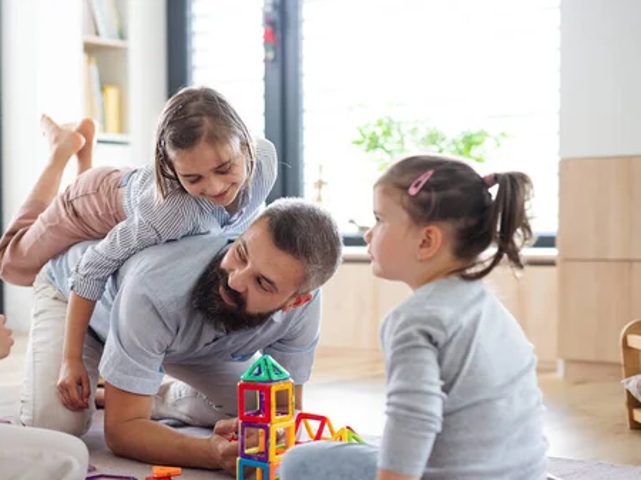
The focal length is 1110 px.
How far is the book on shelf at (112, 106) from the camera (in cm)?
479.3
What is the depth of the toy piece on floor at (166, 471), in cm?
202.0
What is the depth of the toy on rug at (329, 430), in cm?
188.8
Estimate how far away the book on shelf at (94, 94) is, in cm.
473.4
